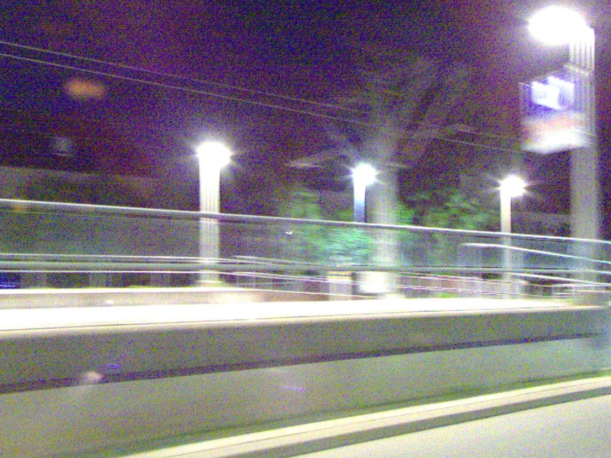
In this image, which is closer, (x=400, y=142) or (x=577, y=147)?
(x=577, y=147)

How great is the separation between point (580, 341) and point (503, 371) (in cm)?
172

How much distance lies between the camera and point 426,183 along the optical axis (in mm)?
29869

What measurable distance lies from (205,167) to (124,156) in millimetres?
14017

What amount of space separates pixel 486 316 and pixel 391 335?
150cm

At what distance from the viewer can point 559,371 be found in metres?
7.16

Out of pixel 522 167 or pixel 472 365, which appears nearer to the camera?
pixel 472 365

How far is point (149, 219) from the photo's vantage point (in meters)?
20.4

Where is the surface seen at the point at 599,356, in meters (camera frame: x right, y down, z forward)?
(4.04, 1.72, 7.92)

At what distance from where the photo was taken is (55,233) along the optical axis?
1925 cm

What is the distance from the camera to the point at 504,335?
6.84 m

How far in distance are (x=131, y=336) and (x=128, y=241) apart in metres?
16.9

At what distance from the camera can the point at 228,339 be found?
4.43 metres

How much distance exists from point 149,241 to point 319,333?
648 inches

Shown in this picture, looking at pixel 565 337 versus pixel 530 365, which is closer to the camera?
pixel 530 365

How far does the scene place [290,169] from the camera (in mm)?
25551

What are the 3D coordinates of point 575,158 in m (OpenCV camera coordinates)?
(3.80, -0.95, 8.21)

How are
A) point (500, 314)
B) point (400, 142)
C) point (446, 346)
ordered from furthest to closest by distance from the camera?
point (400, 142) → point (500, 314) → point (446, 346)

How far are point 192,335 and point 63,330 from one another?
103 cm

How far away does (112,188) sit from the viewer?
67.9 feet

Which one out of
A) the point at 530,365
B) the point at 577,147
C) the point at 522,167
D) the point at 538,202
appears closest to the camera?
the point at 530,365

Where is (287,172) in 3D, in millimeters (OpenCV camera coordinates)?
(-941, -2661, 27090)

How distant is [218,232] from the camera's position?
102 feet
